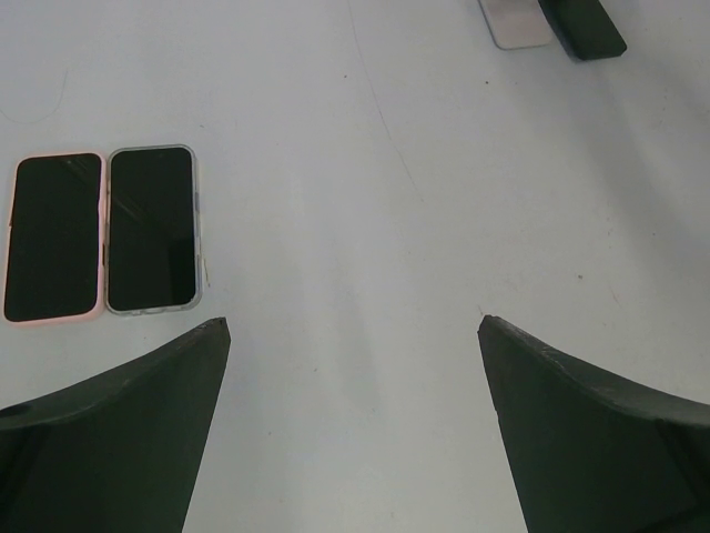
Q1. need width of the pink phone at pixel (x=58, y=210)
Answer in mm. Just the number.
A1. 74

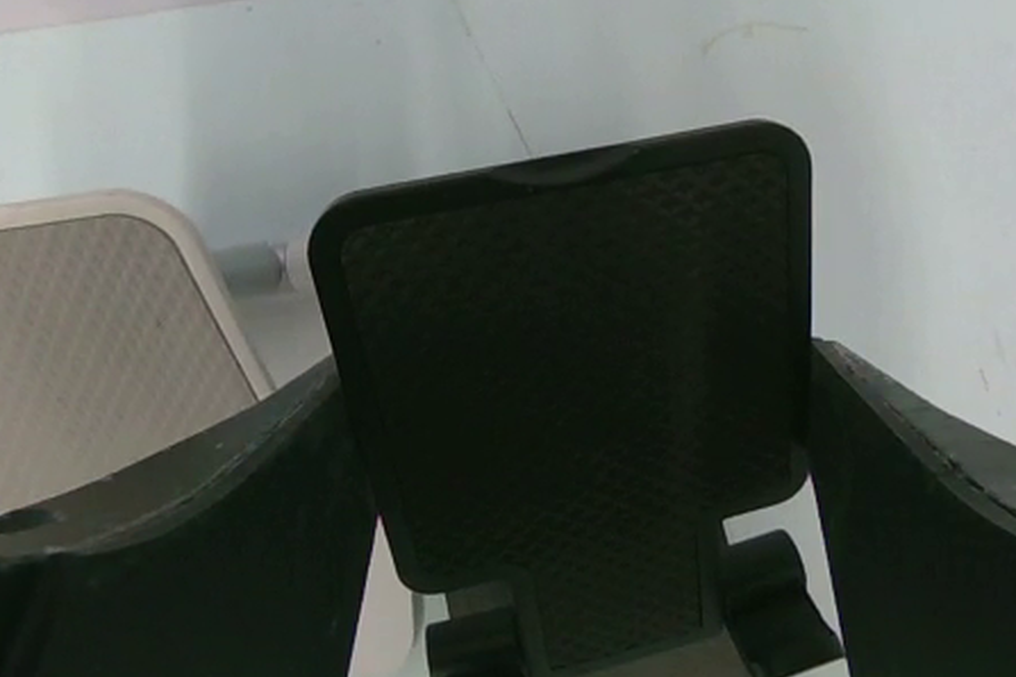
Q2. need width of the black textured backplate at pixel (x=571, y=335)
Answer in mm. Just the number.
A2. 67

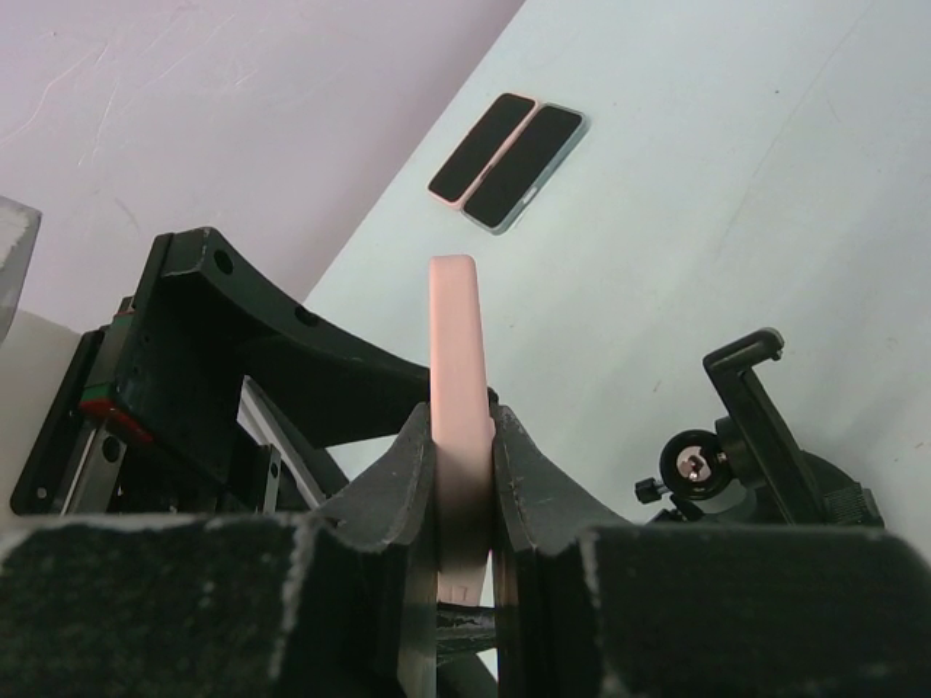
Q3. need width of the pink-cased phone at pixel (x=460, y=420)
Answer in mm. Just the number.
A3. 13

